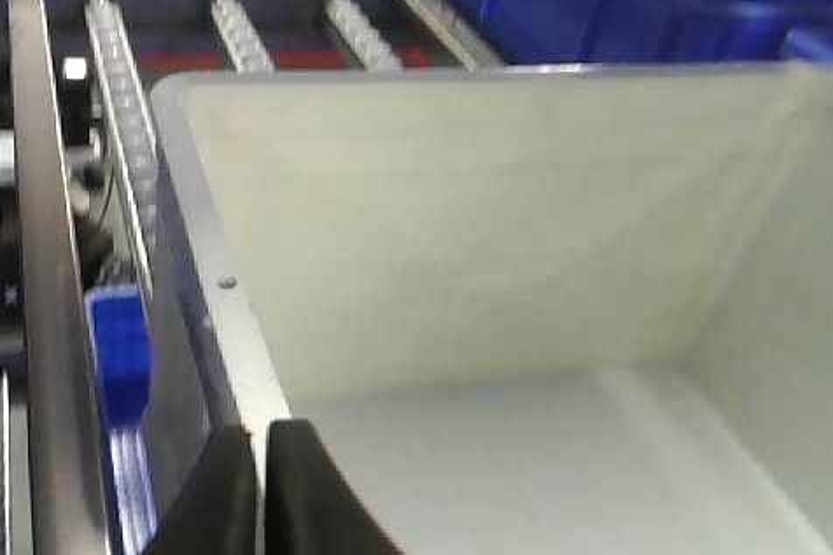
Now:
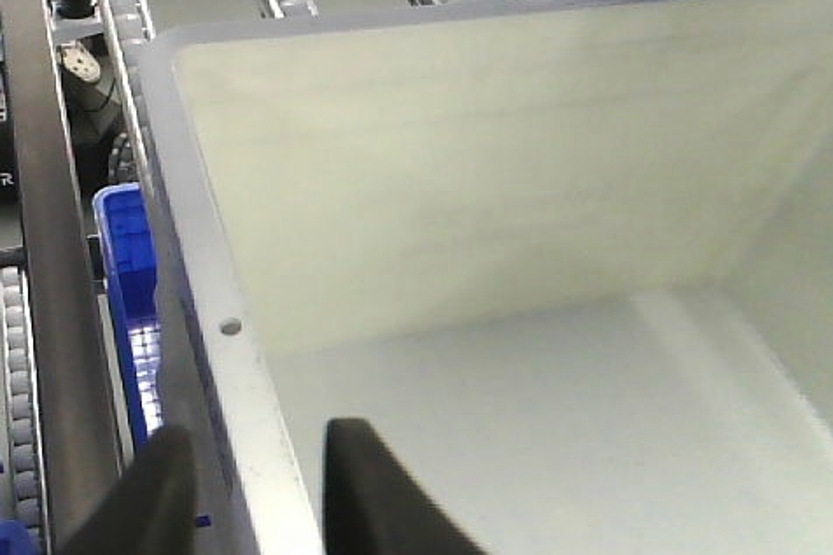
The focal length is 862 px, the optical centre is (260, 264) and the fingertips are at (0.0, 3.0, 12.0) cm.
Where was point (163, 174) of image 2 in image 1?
[170, 172]
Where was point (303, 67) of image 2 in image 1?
[294, 113]
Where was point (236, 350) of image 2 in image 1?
[232, 299]
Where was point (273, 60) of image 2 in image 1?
[268, 104]
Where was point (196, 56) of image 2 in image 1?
[202, 96]
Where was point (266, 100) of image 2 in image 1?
[260, 142]
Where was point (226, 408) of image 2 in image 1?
[223, 342]
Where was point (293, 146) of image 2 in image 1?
[281, 187]
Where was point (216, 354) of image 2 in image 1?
[214, 301]
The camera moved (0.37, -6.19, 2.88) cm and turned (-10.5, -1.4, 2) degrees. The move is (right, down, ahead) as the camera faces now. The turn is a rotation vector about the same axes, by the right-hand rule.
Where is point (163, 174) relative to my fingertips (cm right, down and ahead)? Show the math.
Match in image 1: (170, 172)
Lens distortion: small
Corrected for the turn = (170, 172) rotated by (10.5, 1.4, -2) degrees = (182, 11)
Shift in y = 11 - 174 = -163 px
Pixels from centre = 11 - 264 = -253 px
Depth = (focal length · move down - pixels from centre · move ahead) / shift = (862 · (-6.19) - (-253) · 2.88) / (-163) = (-5335.78 - (-728.64)) / (-163) = -4607.14 / (-163) = 28.3 cm
Right of the camera = (x - centre x) · depth / focal length = (163 - 260) · 28.3 / 862 = -3.2 cm
Down from the camera = (y - centre y) · depth / focal length = (174 - 264) · 28.3 / 862 = -3.0 cm
From the fingertips = (right, down, depth) - fingertips = (-3.2, -3.0, 28.3) - (0.0, 3.0, 12.0) = (-3.2, -6.0, 16.3) cm
Is that point where the fingertips would close? no
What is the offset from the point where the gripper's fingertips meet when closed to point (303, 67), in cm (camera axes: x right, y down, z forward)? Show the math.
Match in image 1: (294, 113)
Lens distortion: small
Corrected for the turn = (294, 113) rotated by (10.5, 1.4, -2) degrees = (309, -59)
Shift in y = -59 - 67 = -126 px
Pixels from centre = -59 - 264 = -323 px
Depth = (focal length · move down - pixels from centre · move ahead) / shift = (862 · (-6.19) - (-323) · 2.88) / (-126) = (-5335.78 - (-930.24)) / (-126) = -4405.54 / (-126) = 35.0 cm
Right of the camera = (x - centre x) · depth / focal length = (303 - 260) · 35.0 / 862 = 1.7 cm
Down from the camera = (y - centre y) · depth / focal length = (67 - 264) · 35.0 / 862 = -8.0 cm
From the fingertips = (right, down, depth) - fingertips = (1.7, -8.0, 35.0) - (0.0, 3.0, 12.0) = (1.7, -11.0, 23.0) cm
Is that point where the fingertips would close? no
